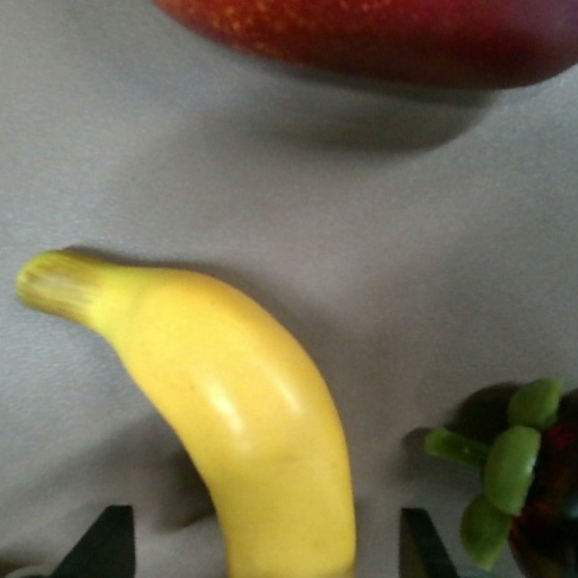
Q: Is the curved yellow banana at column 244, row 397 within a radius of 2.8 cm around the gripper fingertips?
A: No.
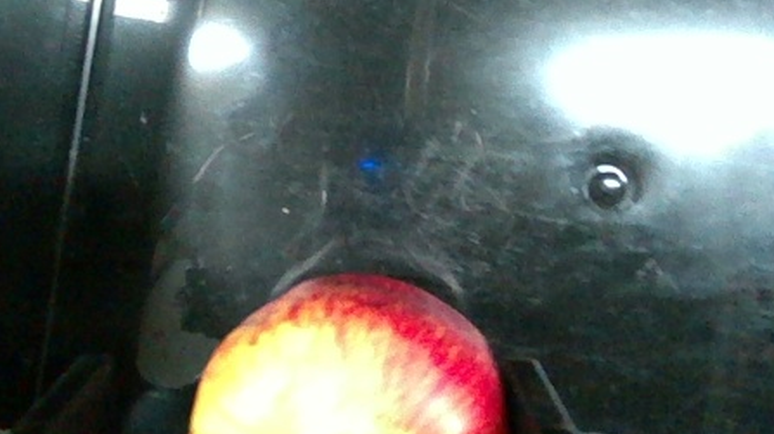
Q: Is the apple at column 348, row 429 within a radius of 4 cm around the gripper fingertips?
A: No.
